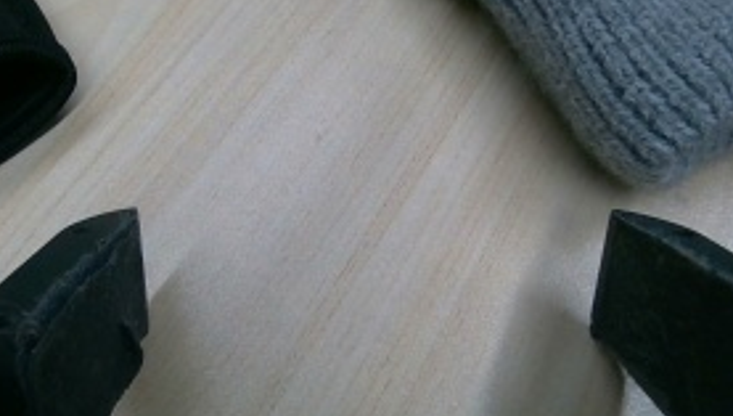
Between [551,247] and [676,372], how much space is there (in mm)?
41

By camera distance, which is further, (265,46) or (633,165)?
(265,46)

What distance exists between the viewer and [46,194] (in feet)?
0.37

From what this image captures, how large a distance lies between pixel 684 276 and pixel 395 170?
0.06 metres

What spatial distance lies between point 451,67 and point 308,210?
0.164 feet

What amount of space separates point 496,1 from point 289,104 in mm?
50

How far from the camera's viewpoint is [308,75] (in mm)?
131

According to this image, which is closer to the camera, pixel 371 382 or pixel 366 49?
pixel 371 382

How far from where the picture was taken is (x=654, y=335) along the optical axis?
0.08 metres

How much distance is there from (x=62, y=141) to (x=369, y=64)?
0.230 feet

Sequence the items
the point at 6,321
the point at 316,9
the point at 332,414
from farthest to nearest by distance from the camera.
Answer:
the point at 316,9
the point at 332,414
the point at 6,321

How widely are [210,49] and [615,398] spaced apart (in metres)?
0.11

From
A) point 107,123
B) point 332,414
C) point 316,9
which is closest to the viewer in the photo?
point 332,414

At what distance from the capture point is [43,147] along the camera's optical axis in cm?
11.6

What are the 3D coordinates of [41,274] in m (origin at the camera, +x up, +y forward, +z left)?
(-0.008, 0.066, 0.039)

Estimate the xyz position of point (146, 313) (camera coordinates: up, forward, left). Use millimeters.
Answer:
(-18, 96, 38)

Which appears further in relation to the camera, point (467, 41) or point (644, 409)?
point (467, 41)

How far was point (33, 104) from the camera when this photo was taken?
0.11 metres

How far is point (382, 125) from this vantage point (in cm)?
12.6

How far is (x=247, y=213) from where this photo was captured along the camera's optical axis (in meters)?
0.11

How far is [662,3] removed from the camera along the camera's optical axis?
113mm

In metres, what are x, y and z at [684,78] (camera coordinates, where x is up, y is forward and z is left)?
(0.023, 0.108, -0.057)

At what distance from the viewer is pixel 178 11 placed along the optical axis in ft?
0.45
